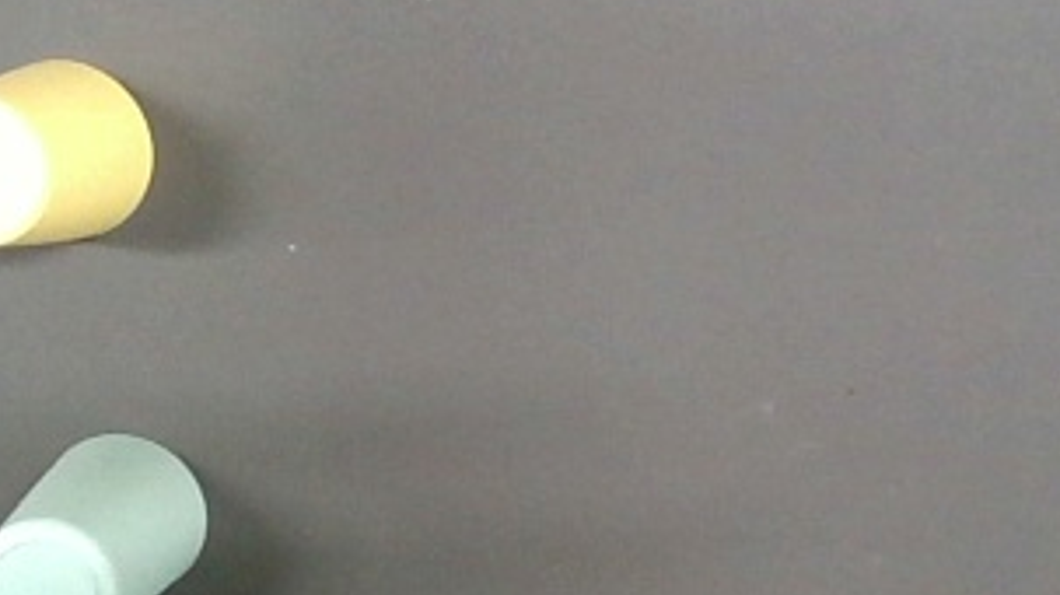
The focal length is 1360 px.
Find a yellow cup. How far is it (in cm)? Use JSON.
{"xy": [29, 155], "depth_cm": 49.3}
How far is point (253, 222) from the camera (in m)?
0.580
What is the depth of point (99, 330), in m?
0.590
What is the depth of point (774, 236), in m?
0.581
